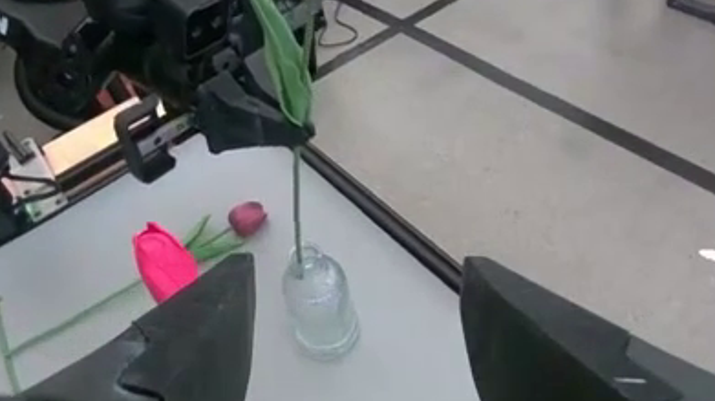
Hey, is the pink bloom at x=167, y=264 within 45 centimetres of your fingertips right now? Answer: yes
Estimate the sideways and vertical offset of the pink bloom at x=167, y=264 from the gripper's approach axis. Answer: left: 8.1 centimetres / down: 9.1 centimetres
